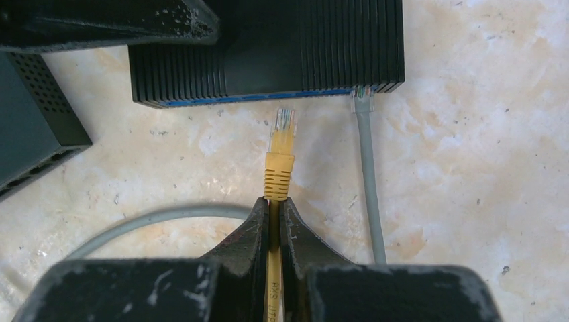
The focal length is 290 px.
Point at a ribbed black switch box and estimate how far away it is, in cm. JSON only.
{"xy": [299, 48], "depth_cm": 14.4}
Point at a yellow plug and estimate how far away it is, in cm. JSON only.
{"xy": [279, 161], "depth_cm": 13.4}
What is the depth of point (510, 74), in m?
0.162
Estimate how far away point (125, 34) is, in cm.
11.7
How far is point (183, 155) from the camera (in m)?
0.179
